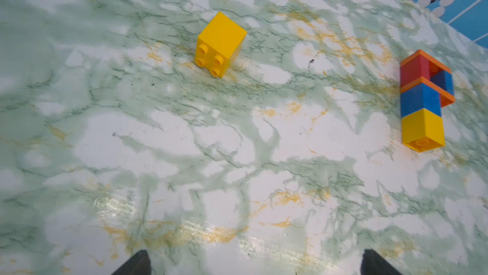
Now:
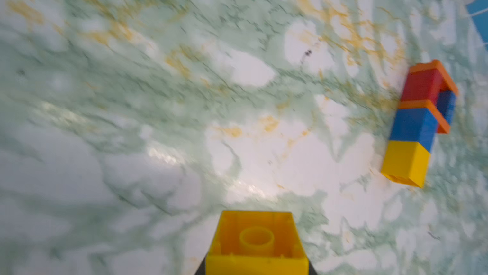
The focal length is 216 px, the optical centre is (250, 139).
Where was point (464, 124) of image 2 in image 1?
[480, 103]
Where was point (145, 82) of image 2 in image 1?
[212, 85]
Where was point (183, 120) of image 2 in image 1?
[236, 106]
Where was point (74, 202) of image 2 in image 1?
[179, 154]
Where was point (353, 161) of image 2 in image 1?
[373, 134]
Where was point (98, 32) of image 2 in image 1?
[186, 62]
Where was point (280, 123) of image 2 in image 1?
[302, 107]
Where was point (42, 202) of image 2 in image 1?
[163, 153]
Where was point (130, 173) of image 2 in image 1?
[208, 138]
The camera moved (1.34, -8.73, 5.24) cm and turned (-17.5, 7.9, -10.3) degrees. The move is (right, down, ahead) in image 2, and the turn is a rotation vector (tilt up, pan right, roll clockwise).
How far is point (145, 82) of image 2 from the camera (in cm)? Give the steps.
Match in image 1: (212, 85)
Lens distortion: small
With the camera's turn undone = (212, 85) rotated by (17.5, -7.9, 10.3) degrees = (191, -7)
Shift in y = -7 - 82 = -89 px
Pixels from centre = -7 - 139 = -146 px
Depth = (focal length * move down - pixels from centre * move ahead) / shift = (216 * (-8.73) - (-146) * 5.24) / (-89) = (-1885.68 - (-765.04)) / (-89) = -1120.64 / (-89) = 12.6 cm
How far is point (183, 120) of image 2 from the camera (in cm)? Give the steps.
Match in image 1: (236, 106)
Lens distortion: small
With the camera's turn undone = (236, 106) rotated by (17.5, -7.9, 10.3) degrees = (216, 27)
Shift in y = 27 - 120 = -93 px
Pixels from centre = 27 - 139 = -112 px
Depth = (focal length * move down - pixels from centre * move ahead) / shift = (216 * (-8.73) - (-112) * 5.24) / (-93) = (-1885.68 - (-586.88)) / (-93) = -1298.8 / (-93) = 14.0 cm
